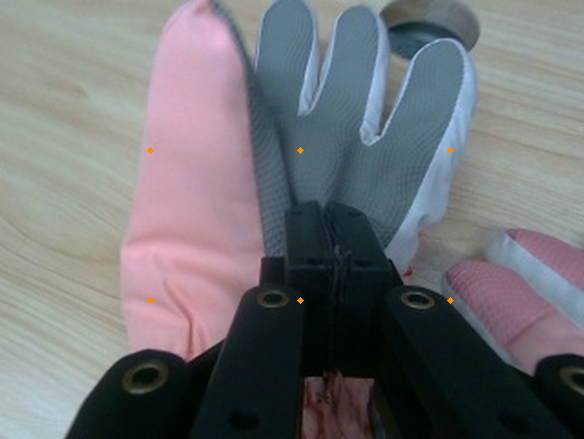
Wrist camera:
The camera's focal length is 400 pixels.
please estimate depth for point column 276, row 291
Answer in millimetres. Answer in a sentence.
The camera is separated from point column 276, row 291 by 74 millimeters.
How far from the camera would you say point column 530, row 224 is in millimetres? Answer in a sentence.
Point column 530, row 224 appears at a camera distance of 152 millimeters.
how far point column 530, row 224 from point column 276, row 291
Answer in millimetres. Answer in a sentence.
The vector from point column 530, row 224 to point column 276, row 291 has a length of 122 millimeters.
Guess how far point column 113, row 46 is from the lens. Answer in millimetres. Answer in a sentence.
Point column 113, row 46 sits 209 millimeters from the camera.
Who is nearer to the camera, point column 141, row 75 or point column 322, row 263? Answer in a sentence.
Comparing how far point column 141, row 75 and point column 322, row 263 are from the camera, the nearer is point column 322, row 263.
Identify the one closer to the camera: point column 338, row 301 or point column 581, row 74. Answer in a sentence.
Looking at point column 338, row 301 and point column 581, row 74, what sits nearer the lens is point column 338, row 301.
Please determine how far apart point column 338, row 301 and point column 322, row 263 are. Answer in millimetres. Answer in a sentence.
distance from point column 338, row 301 to point column 322, row 263 is roughly 8 millimeters
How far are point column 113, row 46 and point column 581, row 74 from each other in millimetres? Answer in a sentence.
Point column 113, row 46 and point column 581, row 74 are 229 millimeters apart.
